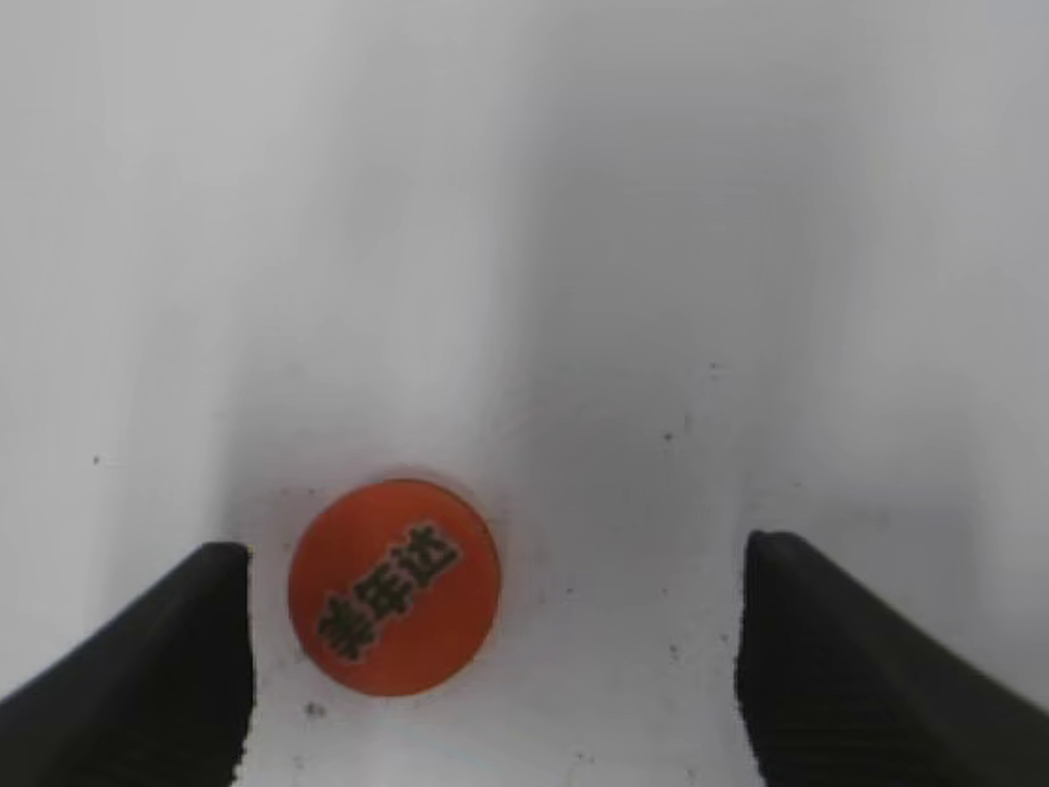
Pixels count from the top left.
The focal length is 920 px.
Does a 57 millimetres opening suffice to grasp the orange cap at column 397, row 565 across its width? yes
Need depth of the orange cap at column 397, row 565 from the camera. It's roughly 5.4 inches from the lens.
